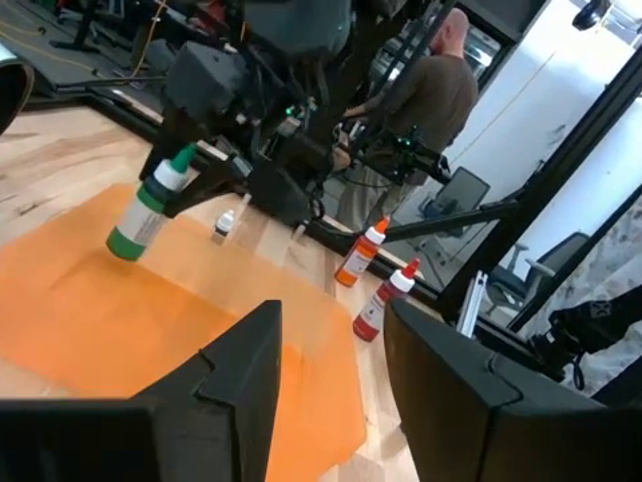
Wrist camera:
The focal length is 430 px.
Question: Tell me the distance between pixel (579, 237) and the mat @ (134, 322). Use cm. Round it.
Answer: 382

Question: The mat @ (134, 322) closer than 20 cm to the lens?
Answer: No.

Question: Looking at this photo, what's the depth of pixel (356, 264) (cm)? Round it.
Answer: 67

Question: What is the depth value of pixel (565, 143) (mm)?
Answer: 727

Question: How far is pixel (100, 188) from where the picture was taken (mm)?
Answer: 503

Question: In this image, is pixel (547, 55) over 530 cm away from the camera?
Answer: No.

